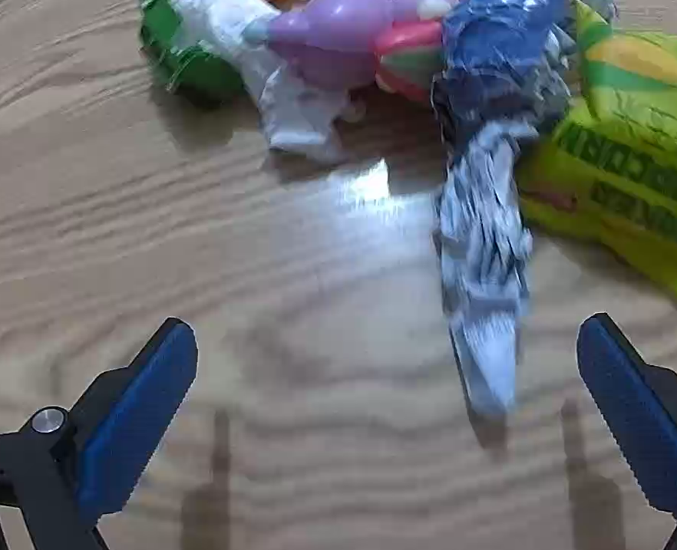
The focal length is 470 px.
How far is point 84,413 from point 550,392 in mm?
125

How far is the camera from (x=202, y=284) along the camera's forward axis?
6.24 inches

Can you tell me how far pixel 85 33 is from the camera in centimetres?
22.4

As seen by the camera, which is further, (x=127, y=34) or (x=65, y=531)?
(x=127, y=34)

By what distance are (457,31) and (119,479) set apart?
0.14 m

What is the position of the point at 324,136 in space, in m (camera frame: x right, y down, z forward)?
(-0.005, -0.049, 0.164)

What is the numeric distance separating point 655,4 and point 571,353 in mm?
206

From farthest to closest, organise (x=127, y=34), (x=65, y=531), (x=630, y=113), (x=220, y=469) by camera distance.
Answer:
(x=127, y=34), (x=220, y=469), (x=630, y=113), (x=65, y=531)

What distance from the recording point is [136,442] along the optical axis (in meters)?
0.09

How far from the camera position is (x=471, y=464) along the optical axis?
12.8cm

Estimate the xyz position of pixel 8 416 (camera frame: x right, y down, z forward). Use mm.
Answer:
(-130, 62, 148)

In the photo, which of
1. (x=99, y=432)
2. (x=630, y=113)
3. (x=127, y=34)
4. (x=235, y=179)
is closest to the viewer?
(x=99, y=432)

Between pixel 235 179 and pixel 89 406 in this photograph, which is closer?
pixel 89 406

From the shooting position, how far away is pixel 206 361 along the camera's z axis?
14.9cm

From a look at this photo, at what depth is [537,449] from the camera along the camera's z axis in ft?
0.42

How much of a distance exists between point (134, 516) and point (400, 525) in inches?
3.34

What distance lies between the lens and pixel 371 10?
5.56 inches

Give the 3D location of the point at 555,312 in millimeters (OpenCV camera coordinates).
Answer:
(69, 14, 140)

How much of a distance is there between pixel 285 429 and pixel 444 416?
47mm

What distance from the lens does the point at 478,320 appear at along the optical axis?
12.4cm

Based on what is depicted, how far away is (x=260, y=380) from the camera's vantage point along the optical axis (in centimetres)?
14.5

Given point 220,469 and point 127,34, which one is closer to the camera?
point 220,469

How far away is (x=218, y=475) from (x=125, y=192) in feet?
0.37
